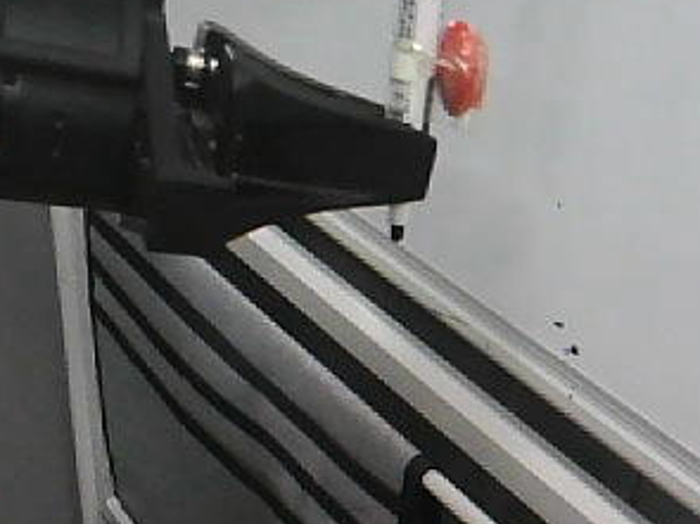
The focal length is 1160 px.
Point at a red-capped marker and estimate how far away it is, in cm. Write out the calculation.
Location: (463, 46)
Opposite edges: (461, 22), (461, 114)
Span in pixels = 114 − 22 = 92 px
Actual span ≈ 2.7 cm
Depth = focal length × actual span ÷ span in pixels = 1160 × 2.7 ÷ 92 = 34.0 cm
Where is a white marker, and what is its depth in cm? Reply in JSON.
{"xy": [404, 93], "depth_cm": 35.4}
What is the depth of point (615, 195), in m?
0.403
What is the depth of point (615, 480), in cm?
45.9
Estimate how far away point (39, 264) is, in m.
0.892
